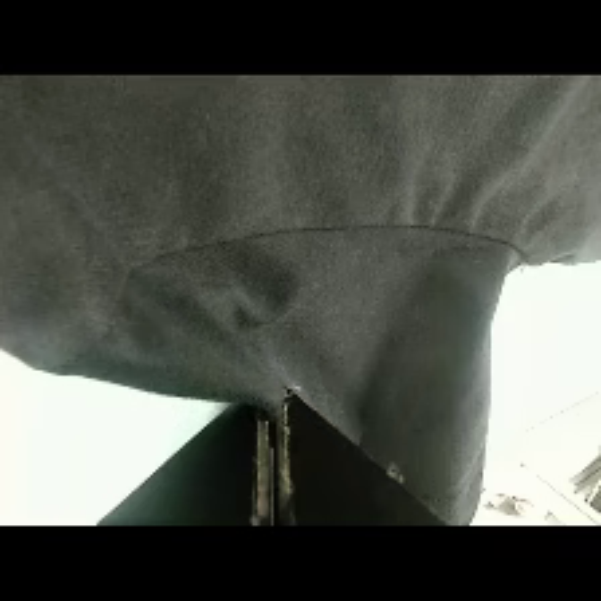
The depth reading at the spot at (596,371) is 414 millimeters.
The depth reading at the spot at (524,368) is 334 millimeters.
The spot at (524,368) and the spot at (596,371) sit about 110 millimeters from each other.
